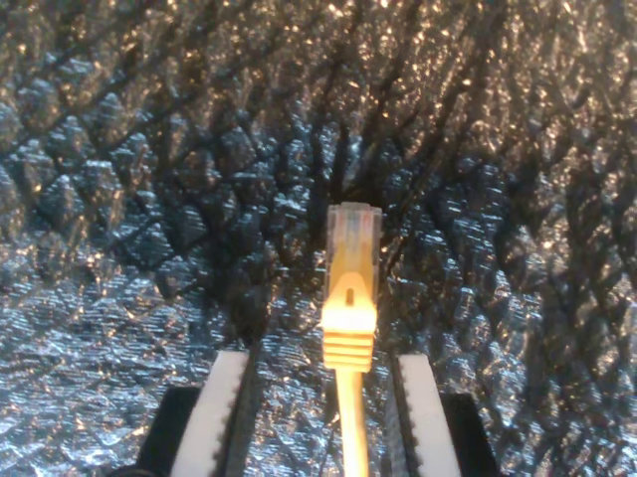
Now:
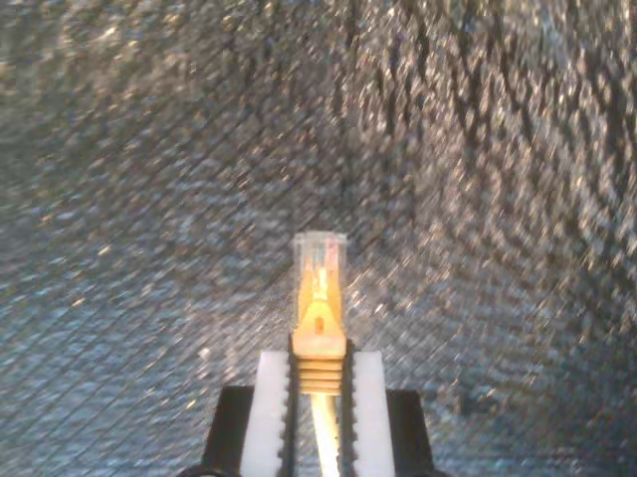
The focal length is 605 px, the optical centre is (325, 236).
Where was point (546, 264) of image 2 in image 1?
out of view
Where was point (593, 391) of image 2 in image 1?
out of view
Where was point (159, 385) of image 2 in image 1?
out of view
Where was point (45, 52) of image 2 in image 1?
out of view
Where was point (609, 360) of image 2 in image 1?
out of view
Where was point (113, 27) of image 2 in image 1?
out of view
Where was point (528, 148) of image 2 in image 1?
out of view
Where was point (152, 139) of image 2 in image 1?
out of view
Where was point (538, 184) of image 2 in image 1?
out of view
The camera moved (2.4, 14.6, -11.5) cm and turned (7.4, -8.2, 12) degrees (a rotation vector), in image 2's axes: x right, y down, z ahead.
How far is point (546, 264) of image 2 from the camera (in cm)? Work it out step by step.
Same point in image 1: out of view, so can't triangulate
Depth ≈ 28.6 cm
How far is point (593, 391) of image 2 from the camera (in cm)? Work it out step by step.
Same point in image 1: out of view, so can't triangulate
Depth ≈ 30.0 cm
